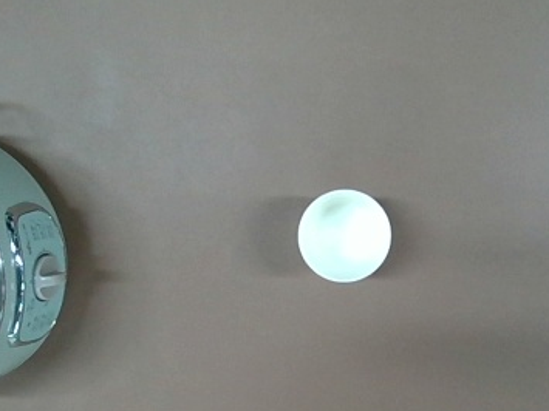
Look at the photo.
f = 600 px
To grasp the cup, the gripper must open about 7.6cm.
